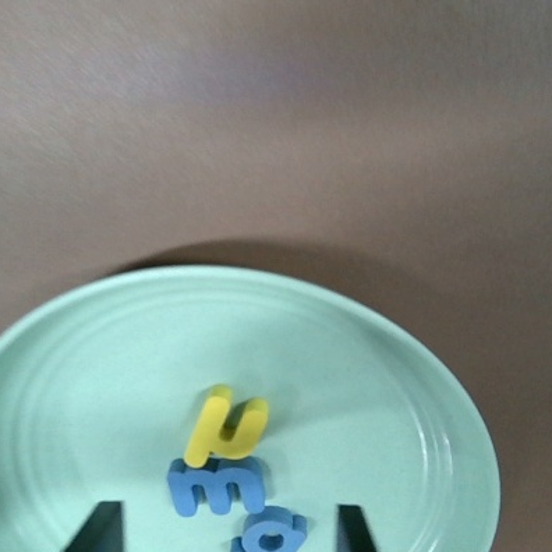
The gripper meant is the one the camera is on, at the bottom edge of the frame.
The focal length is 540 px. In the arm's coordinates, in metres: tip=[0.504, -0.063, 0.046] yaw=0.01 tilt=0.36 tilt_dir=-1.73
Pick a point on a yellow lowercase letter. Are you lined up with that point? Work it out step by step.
Yellow lowercase letter: pixel (225, 425)
Where the gripper would land: (242, 458)
Gap right in the picture: about -0.007 m
Gap up in the picture: about 0.010 m
Picture right, in the arm's axes = (cos(yaw), sin(yaw)) = (cos(0.01), sin(0.01)) = (1.000, 0.010)
Picture up, in the arm's axes = (-sin(yaw), cos(yaw)) = (-0.010, 1.000)
Move = gap right * picture right + gap up * picture up = -0.007 * (1.000, 0.010) + 0.010 * (-0.010, 1.000) = (-0.007, 0.010) m
Target = tip + move = (0.504, -0.063) + (-0.007, 0.010) = (0.497, -0.053) m
Distance to move = sqrt((-0.007)^2 + 0.010^2) = 0.012 m
Lined up (within 0.02 m)? 0.012 < 0.02, so yes
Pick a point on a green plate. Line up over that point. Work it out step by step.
Green plate: pixel (50, 404)
Where the gripper would land: (242, 458)
Gap right in the picture: about -0.073 m
Gap up in the picture: about 0.019 m
Picture right, in the arm's axes = (cos(yaw), sin(yaw)) = (cos(0.01), sin(0.01)) = (1.000, 0.010)
Picture up, in the arm's axes = (-sin(yaw), cos(yaw)) = (-0.010, 1.000)
Move = gap right * picture right + gap up * picture up = -0.073 * (1.000, 0.010) + 0.019 * (-0.010, 1.000) = (-0.073, 0.018) m
Target = tip + move = (0.504, -0.063) + (-0.073, 0.018) = (0.431, -0.045) m
Distance to move = sqrt((-0.073)^2 + 0.018^2) = 0.075 m
Lined up already (within 0.02 m)? 0.075 >= 0.02, so no
